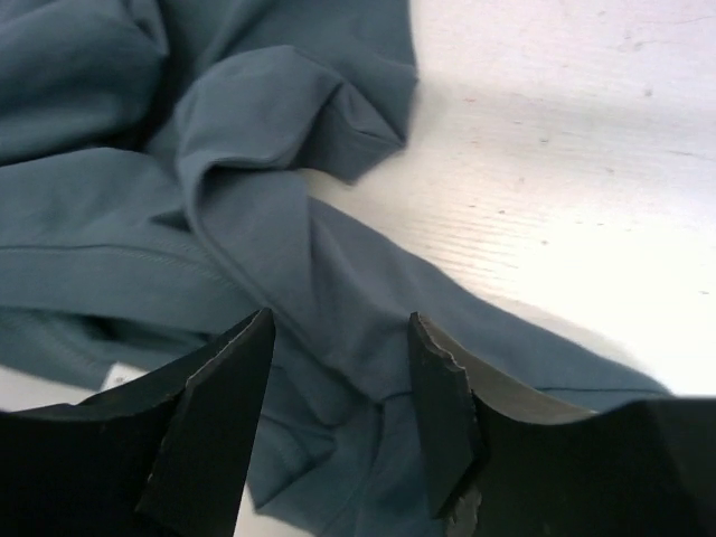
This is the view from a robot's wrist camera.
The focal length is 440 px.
[request] What's the distance from my viewpoint to the point at [451, 276]?
A) 15.6 inches B) 8.2 inches
[reply] B)
[request] I'd like the distance from the camera to the point at [537, 242].
A) 1.0 inches B) 3.9 inches C) 7.9 inches D) 1.9 inches
[reply] C)
[request] I want to know how far the point at [341, 434] is from the point at [451, 276].
A) 3.5 inches B) 9.7 inches C) 5.8 inches D) 2.1 inches
[reply] A)
